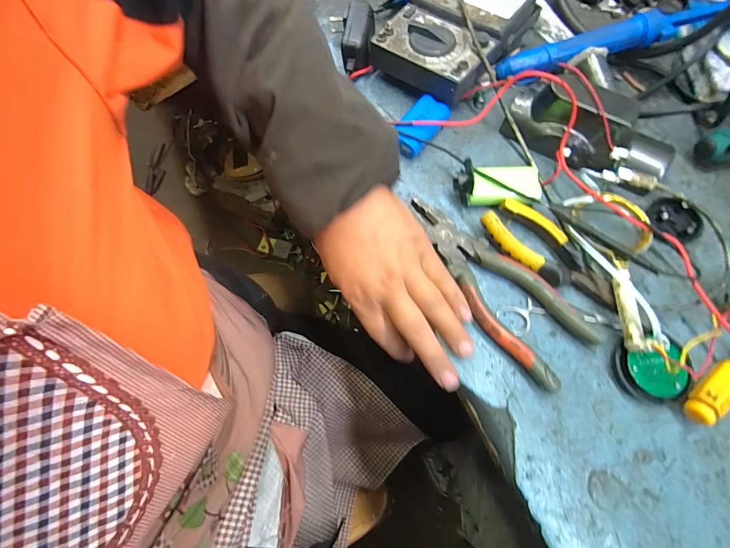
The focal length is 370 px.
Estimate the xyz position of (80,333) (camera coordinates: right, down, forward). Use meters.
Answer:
(-0.094, 0.019, 0.121)

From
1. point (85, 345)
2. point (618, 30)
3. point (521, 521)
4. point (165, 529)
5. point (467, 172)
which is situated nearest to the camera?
point (85, 345)

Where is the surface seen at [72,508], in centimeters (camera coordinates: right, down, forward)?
(-11.0, 8.8, 13.8)

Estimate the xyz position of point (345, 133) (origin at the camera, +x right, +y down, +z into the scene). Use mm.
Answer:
(-13, -97, 253)

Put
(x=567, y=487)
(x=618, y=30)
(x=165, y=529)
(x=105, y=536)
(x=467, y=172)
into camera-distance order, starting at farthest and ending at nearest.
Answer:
(x=618, y=30)
(x=467, y=172)
(x=567, y=487)
(x=165, y=529)
(x=105, y=536)

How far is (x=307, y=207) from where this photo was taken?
0.28 metres

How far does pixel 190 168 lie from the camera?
1.28 meters

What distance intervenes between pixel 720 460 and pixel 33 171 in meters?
0.45

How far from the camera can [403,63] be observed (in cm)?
37.6

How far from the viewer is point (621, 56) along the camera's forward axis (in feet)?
1.36

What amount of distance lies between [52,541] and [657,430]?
1.216 ft

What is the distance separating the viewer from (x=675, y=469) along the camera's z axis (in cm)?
27.2

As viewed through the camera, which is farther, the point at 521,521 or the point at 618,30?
the point at 521,521

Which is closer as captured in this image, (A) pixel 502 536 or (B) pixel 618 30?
(B) pixel 618 30

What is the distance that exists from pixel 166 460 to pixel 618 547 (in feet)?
0.98

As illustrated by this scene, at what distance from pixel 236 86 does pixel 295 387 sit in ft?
1.11

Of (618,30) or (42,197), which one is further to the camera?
(618,30)

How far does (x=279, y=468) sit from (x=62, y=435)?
0.31m

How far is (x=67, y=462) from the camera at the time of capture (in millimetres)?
132

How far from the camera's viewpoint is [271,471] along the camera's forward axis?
0.39 metres

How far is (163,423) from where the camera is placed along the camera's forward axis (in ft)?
0.52

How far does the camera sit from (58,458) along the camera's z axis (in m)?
0.13

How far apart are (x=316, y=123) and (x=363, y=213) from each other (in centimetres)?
7.3
